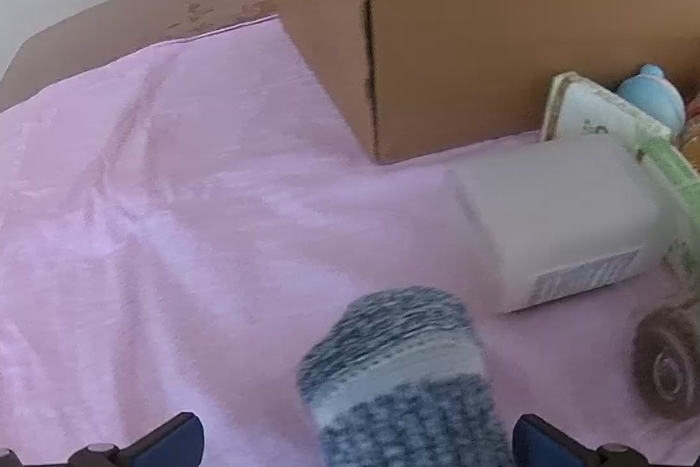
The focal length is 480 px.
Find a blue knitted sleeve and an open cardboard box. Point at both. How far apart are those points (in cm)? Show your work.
Blue knitted sleeve: at (409, 419), depth ≈ 12.4 cm
Open cardboard box: at (493, 33), depth ≈ 18.3 cm
Difference across the image ≈ 15.7 cm
Depth difference = 18.3 - 12.4 = 5.9 cm
Distance = √(difference across the image² + depth difference²) = √(15.7² + 5.9²) = 16.8 cm
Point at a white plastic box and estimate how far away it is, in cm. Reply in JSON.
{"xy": [564, 220], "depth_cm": 16.0}
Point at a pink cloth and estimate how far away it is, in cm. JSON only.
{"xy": [107, 233], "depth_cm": 21.6}
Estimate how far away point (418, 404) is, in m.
0.125
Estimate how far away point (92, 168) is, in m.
0.247
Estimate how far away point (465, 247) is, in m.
0.202
